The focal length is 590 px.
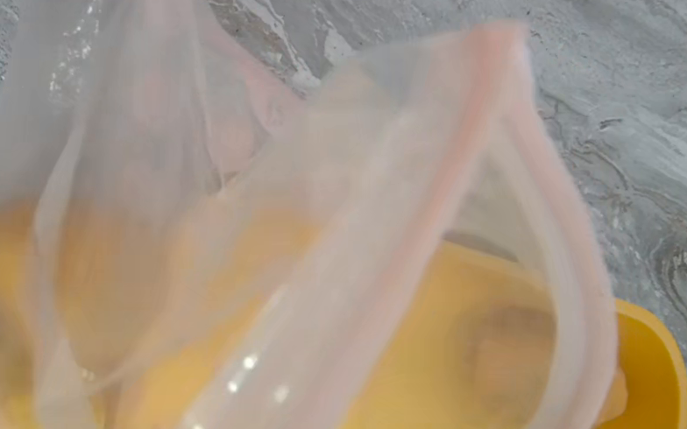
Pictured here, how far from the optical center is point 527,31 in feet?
1.644

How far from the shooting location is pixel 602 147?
0.534m

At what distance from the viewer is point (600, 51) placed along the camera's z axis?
21.21 inches

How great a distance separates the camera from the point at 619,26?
0.552m

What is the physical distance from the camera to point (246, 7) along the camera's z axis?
0.373 meters

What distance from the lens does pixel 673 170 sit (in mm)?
574

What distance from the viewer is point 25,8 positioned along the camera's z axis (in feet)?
0.958

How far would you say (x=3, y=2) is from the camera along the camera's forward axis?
0.948 feet

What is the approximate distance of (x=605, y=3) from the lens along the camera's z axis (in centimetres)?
54.5
